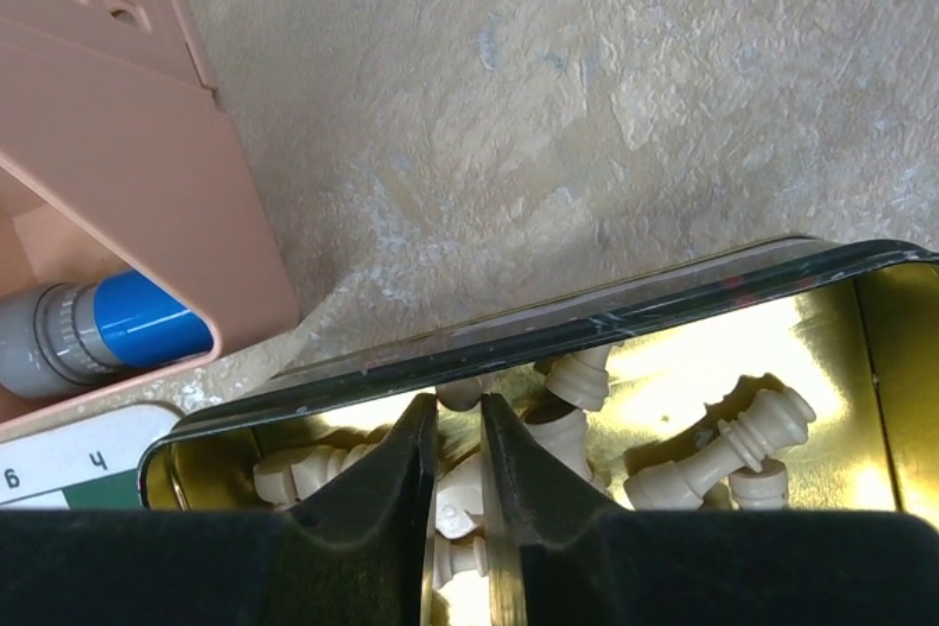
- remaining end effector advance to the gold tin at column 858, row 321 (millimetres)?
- 15 millimetres
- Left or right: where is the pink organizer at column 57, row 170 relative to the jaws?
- left
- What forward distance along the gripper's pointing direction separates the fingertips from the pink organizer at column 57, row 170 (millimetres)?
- 7 millimetres
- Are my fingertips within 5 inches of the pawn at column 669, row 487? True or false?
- true
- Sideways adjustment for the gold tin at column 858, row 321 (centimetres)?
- 9.8 centimetres to the right
